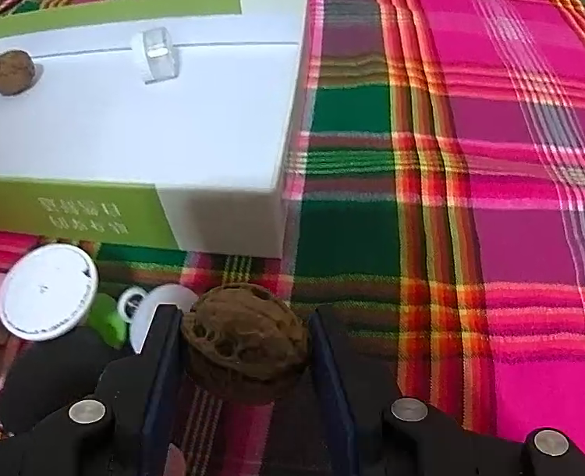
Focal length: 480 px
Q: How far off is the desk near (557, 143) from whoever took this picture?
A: 19.9 cm or so.
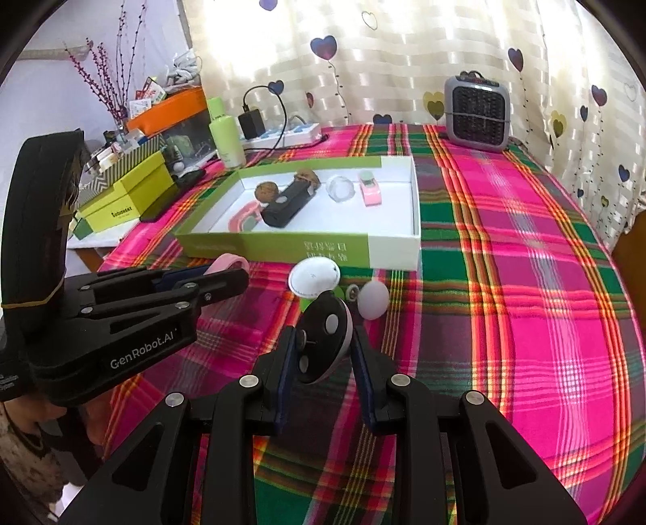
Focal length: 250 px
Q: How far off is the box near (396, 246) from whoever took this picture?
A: 17.0 cm or so.
